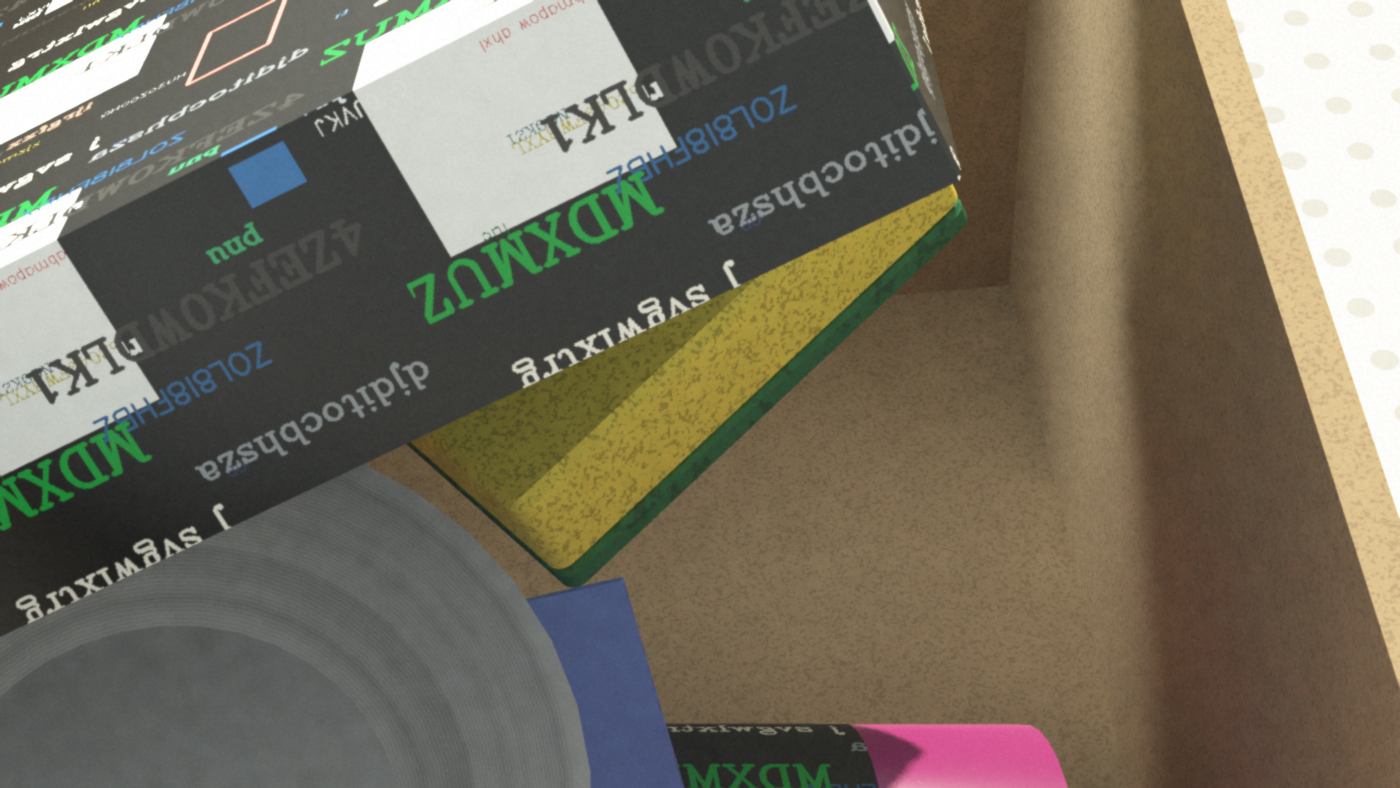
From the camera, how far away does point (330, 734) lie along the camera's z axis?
55.1 centimetres

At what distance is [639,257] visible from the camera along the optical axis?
444 mm

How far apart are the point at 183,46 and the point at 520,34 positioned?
10.2cm

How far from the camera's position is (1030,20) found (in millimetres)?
776

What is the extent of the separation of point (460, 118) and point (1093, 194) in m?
0.303

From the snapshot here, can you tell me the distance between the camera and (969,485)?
0.801m

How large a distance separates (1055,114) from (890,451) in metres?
0.109

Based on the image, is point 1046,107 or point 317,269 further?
point 1046,107

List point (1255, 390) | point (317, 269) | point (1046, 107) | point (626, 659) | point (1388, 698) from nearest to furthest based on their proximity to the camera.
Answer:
point (317, 269) < point (1388, 698) < point (1255, 390) < point (626, 659) < point (1046, 107)

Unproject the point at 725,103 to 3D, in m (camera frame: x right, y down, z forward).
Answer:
(0.004, -0.041, 0.434)

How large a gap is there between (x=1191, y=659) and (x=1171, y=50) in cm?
13.0

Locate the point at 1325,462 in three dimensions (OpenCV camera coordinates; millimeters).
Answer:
(106, 12, 517)

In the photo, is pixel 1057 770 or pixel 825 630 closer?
pixel 1057 770

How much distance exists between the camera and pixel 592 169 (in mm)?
438

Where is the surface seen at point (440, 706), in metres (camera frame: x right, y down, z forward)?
(-0.047, 0.056, 0.548)

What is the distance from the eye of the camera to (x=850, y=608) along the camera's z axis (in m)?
0.774

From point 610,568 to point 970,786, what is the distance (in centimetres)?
18.0

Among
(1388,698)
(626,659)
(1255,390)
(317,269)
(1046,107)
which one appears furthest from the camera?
(1046,107)

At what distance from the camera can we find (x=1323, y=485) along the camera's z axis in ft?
1.706

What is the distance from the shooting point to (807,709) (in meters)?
0.753

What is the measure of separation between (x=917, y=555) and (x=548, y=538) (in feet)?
0.700

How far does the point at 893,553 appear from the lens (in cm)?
78.6

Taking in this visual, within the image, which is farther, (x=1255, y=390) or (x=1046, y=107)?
(x=1046, y=107)
